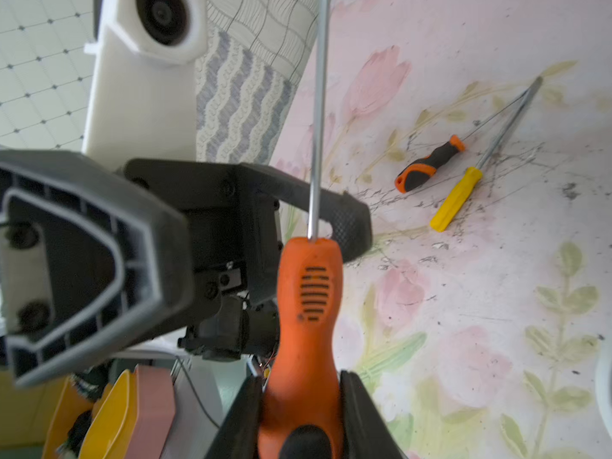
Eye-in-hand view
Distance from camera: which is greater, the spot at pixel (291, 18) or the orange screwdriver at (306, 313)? It would be the spot at pixel (291, 18).
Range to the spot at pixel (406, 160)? That's 37.2 centimeters.
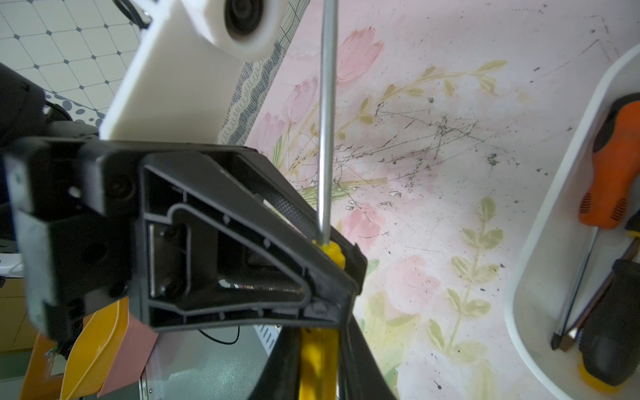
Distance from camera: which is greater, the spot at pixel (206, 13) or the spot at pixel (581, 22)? It would be the spot at pixel (581, 22).
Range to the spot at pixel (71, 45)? That's 40.1 centimeters.
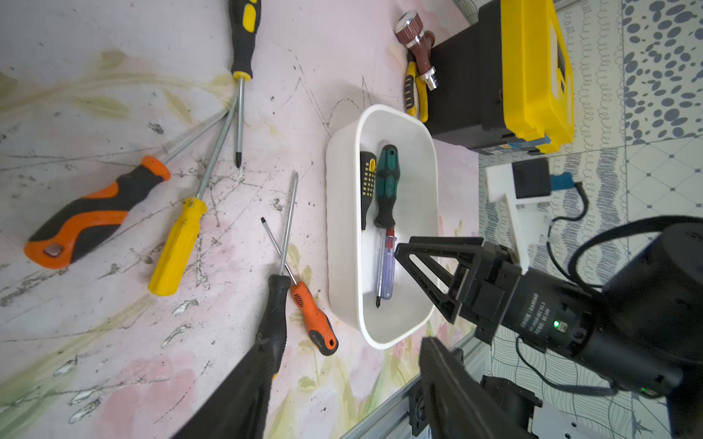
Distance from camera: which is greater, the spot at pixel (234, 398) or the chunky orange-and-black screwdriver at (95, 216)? It would be the chunky orange-and-black screwdriver at (95, 216).
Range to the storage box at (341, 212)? That's 26.0 centimeters.
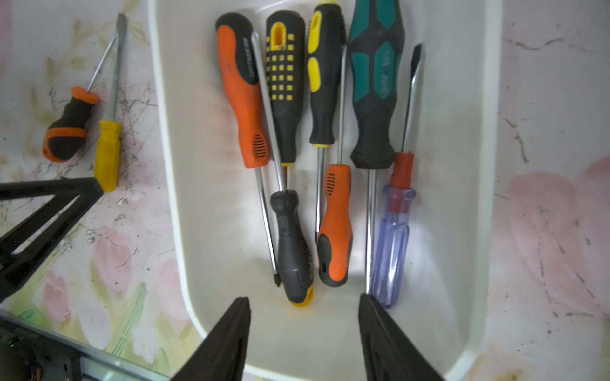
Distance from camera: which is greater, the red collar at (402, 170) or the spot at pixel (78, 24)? It would be the spot at pixel (78, 24).
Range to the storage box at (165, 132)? That's 12.5 centimeters.
